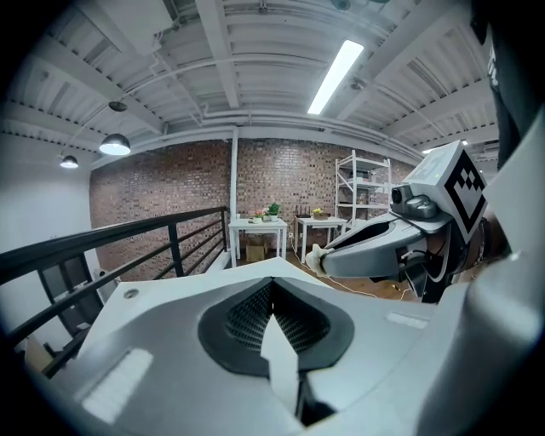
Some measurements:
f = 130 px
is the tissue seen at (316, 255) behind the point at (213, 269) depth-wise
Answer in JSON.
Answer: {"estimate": false}
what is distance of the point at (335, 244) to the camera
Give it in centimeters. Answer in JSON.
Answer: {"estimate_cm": 15.5}
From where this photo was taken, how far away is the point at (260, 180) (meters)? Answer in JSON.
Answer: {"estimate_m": 2.549}
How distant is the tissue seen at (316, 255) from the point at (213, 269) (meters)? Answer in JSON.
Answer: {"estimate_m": 1.957}
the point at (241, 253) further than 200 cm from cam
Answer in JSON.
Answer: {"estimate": true}
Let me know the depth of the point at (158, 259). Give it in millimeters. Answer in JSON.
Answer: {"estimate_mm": 2539}
